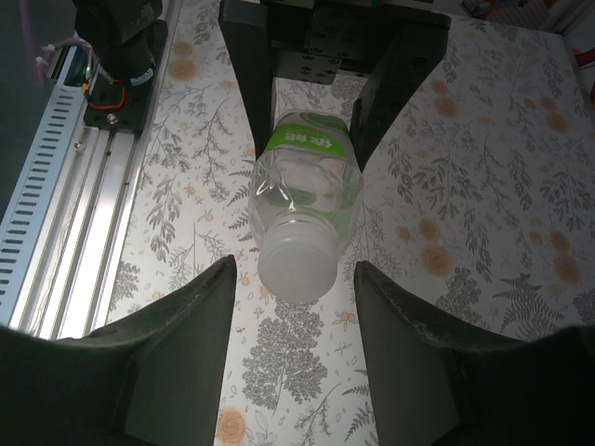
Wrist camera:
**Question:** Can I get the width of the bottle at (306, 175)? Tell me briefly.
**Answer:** Around 56 mm, I'd say.

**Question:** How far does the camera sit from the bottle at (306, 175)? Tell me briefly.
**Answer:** The bottle at (306, 175) sits about 176 mm away.

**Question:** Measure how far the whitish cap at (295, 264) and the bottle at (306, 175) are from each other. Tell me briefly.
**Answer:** Around 52 mm.

